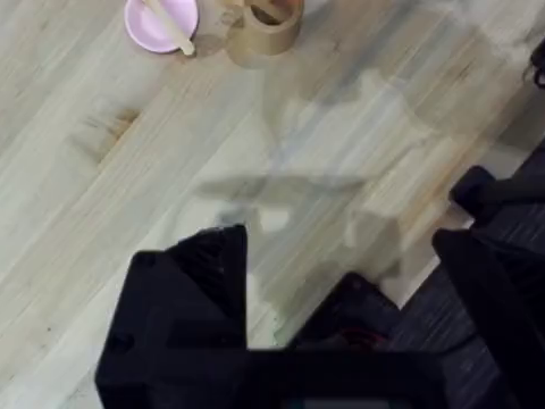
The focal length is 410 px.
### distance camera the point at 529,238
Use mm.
1209 mm.

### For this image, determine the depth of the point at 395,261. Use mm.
463 mm.

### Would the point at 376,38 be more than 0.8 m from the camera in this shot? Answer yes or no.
No.

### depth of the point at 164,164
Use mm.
452 mm.

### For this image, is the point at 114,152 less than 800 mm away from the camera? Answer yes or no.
Yes.

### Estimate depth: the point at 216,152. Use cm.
45.5 cm.

